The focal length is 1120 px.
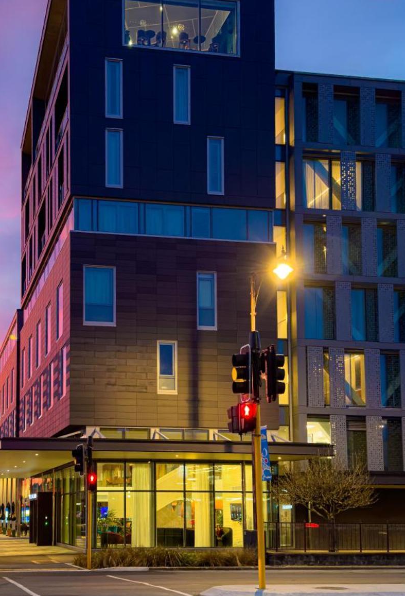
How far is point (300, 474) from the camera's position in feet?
179

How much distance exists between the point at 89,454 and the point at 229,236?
23207 mm

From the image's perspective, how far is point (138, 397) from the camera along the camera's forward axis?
5811 centimetres

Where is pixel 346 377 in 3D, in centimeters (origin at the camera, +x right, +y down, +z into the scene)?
(835, 458, 6545)

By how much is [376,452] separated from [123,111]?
2403 centimetres

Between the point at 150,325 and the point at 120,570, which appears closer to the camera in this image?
the point at 120,570

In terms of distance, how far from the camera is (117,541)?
180ft

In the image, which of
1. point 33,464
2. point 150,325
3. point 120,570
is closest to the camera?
point 120,570

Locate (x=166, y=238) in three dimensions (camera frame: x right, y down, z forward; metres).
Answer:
(-1.92, -3.15, 59.76)

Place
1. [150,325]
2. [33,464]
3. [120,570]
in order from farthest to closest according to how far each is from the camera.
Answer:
[33,464] → [150,325] → [120,570]

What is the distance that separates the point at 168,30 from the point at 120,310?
16061 mm

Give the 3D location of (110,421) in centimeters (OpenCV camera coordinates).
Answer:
(-465, 623, 5770)

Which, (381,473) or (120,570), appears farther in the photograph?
(381,473)

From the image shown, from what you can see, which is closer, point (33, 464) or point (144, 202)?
point (144, 202)

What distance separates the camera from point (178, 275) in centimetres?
5954

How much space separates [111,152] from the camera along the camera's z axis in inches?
2365

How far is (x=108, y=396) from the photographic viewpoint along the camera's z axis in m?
57.8

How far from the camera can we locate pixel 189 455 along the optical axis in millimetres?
55010

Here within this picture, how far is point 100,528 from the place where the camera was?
183 feet

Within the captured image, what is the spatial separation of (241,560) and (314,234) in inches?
1126

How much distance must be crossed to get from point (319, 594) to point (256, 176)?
38815 mm

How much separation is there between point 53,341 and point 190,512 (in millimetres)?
14374

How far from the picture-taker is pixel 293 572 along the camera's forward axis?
3923cm
